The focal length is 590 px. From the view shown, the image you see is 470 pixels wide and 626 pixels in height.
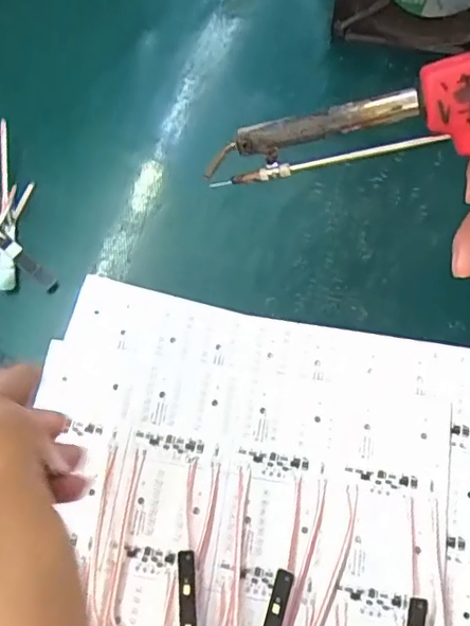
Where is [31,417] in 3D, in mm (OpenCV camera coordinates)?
(-81, 42, 236)

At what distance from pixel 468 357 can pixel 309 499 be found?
0.389 ft

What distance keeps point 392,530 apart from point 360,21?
32.0 cm

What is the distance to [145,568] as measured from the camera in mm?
306

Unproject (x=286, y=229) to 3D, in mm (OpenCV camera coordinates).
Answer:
(32, -53, 374)

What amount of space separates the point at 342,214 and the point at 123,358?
16.2 centimetres

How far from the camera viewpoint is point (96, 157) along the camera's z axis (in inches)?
15.35

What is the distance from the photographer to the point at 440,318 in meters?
0.35

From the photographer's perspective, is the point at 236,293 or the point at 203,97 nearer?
the point at 236,293

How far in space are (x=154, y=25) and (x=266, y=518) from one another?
0.33 m

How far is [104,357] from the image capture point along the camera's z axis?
0.34 metres

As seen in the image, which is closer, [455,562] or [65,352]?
[455,562]

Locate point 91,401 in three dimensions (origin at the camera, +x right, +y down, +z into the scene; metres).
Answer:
(-0.081, 0.050, 0.333)

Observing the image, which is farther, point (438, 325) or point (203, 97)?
point (203, 97)

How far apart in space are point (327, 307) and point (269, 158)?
0.345 feet

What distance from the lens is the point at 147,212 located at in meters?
0.38

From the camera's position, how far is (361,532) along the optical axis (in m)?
0.31

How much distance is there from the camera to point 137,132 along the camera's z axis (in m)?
0.39

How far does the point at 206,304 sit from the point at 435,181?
164mm

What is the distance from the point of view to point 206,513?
1.033ft

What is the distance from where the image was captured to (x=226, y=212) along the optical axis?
383 mm

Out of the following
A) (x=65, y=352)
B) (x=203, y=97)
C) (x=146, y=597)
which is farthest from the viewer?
(x=203, y=97)

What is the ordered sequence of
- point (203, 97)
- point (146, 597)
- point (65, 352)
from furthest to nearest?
point (203, 97), point (65, 352), point (146, 597)
